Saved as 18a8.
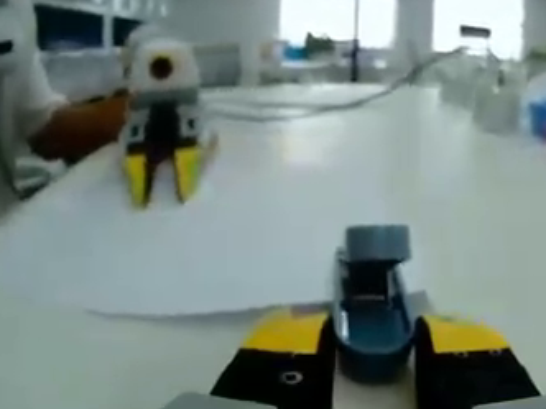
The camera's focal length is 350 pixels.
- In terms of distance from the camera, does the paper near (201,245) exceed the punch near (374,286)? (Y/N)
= Y.
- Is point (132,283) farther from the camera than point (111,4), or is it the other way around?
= point (111,4)
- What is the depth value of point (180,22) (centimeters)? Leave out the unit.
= 414.7
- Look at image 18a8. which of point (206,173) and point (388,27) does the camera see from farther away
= point (388,27)
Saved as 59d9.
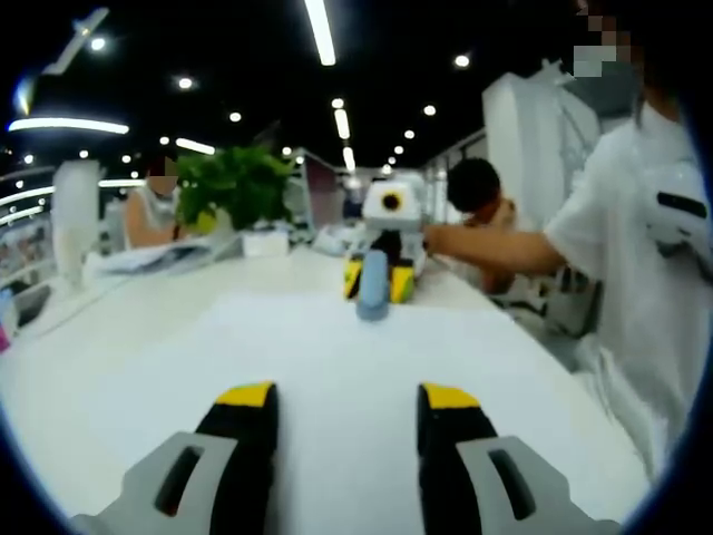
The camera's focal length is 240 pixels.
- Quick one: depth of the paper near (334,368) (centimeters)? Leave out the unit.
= 14.6
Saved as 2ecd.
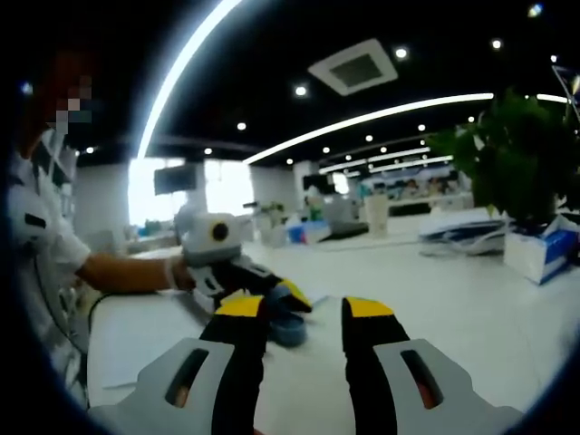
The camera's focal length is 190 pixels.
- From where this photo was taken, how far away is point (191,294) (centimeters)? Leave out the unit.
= 27.2
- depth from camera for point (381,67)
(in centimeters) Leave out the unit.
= 190.8
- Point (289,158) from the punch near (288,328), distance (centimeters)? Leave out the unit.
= 627.8
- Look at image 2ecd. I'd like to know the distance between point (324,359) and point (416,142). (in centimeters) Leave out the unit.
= 595.4
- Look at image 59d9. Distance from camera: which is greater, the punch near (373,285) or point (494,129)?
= point (494,129)
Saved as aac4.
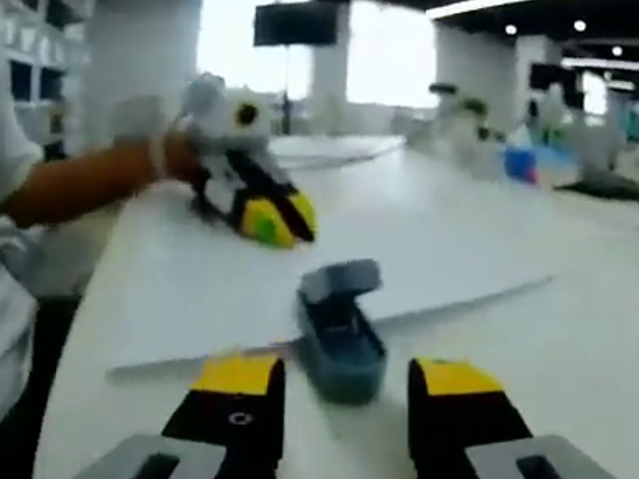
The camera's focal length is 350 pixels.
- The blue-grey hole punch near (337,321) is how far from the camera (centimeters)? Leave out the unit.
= 13.7
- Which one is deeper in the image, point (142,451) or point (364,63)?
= point (364,63)
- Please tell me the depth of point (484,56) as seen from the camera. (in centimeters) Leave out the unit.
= 469.3
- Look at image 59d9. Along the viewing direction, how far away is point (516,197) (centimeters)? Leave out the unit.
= 195.1
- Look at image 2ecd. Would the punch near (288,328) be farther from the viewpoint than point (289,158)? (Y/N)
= N.
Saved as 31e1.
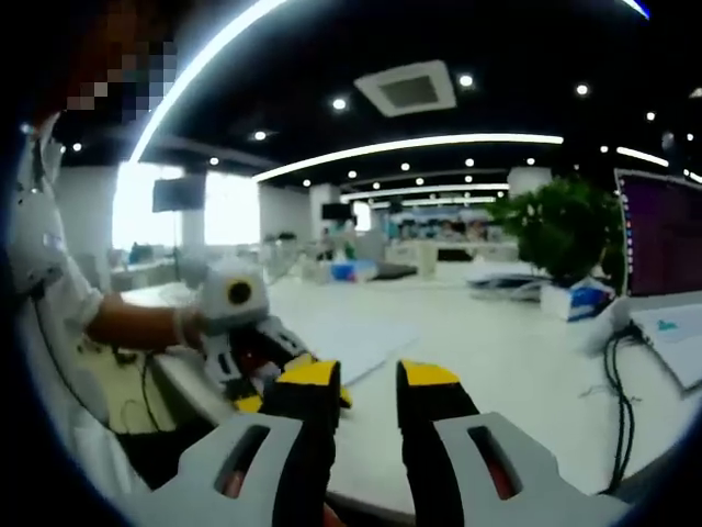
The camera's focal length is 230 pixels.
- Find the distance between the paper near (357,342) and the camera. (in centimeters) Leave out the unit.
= 32.7
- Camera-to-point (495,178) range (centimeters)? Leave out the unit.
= 498.1
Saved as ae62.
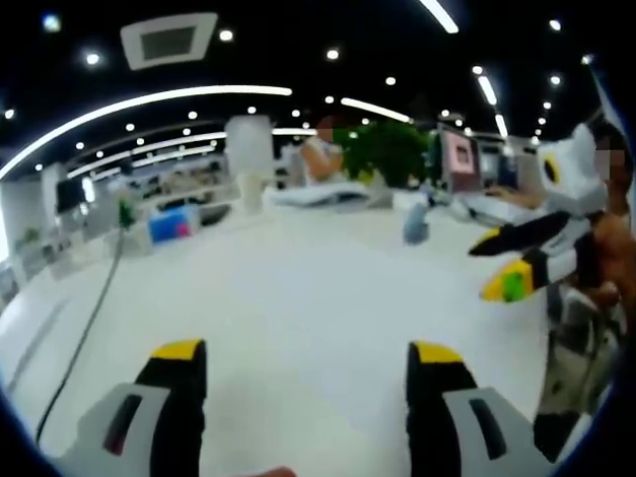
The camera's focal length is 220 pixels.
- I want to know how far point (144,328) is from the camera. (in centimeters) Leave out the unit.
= 15.3
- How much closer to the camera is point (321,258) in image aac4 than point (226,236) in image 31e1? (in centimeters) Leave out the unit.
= 406.1
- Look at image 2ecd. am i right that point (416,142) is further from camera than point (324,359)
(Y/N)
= Y.
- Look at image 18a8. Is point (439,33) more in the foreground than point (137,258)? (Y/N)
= N.
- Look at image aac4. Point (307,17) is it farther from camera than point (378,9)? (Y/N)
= N.
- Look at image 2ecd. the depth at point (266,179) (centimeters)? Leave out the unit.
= 593.2
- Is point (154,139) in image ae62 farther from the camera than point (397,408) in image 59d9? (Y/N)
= Y.
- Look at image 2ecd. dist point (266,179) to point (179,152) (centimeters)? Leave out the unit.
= 280.5
